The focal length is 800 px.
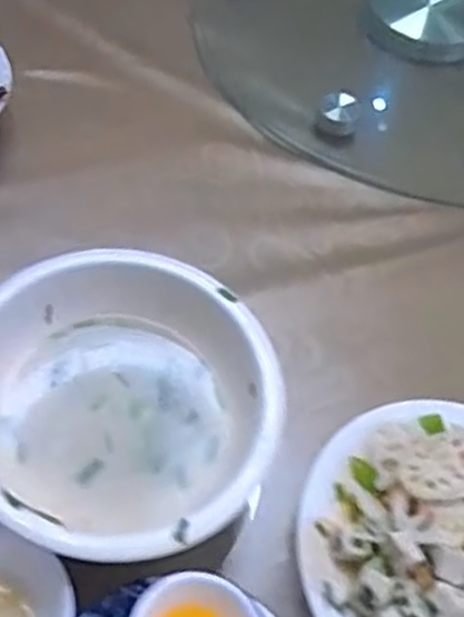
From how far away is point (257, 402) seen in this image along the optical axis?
1.804 ft

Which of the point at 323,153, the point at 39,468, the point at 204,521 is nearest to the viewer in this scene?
the point at 204,521

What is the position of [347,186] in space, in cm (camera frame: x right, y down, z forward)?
(11.7, -12.8, 82.2)

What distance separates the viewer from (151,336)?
59.1 centimetres

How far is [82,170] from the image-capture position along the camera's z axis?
785 mm

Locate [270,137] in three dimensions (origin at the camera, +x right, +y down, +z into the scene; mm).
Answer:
(41, -186, 846)

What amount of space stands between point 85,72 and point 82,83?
0.064 feet

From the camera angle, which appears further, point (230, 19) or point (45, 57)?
point (230, 19)

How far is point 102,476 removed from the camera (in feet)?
1.764

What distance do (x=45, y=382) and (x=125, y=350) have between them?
63 millimetres

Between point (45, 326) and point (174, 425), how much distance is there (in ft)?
0.400

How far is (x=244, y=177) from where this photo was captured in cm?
80.8

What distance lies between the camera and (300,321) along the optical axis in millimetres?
711

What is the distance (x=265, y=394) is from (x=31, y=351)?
172 mm

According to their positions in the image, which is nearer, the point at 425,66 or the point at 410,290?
the point at 410,290

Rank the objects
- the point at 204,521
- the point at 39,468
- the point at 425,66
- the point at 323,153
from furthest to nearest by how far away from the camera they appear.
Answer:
the point at 425,66
the point at 323,153
the point at 39,468
the point at 204,521

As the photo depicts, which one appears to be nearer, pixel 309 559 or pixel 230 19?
pixel 309 559

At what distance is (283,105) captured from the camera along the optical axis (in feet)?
2.755

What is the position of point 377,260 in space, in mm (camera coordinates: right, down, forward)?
(136, -48, 768)

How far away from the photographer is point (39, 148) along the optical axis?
795 mm

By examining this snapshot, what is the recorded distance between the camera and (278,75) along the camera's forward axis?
97.1 centimetres

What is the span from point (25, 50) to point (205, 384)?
0.506 metres

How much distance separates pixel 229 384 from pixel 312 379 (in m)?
0.140
